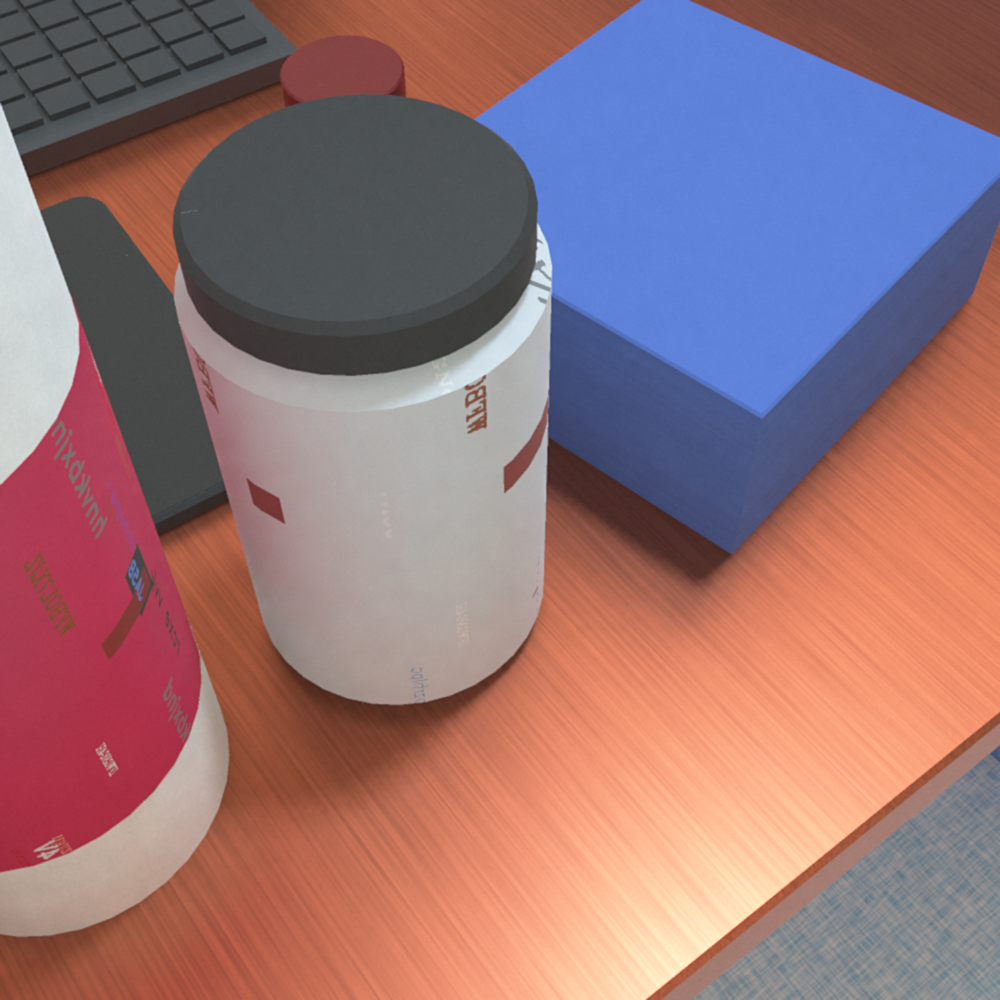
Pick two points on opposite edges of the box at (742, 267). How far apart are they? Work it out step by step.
Actual size ≈ 15.8 cm
Endpoints: (491, 107), (902, 370)
Size in the image = sqrt((902 - 491)^2 + (370 - 107)^2) = 488 px
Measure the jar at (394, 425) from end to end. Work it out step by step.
Actual size ≈ 15.8 cm
Endpoints: (322, 98), (453, 693)
Size in the image = sqrt((453 - 322)^2 + (693 - 98)^2) = 609 px
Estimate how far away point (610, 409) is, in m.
0.39
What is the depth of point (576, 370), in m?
0.39
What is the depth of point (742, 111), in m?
0.43
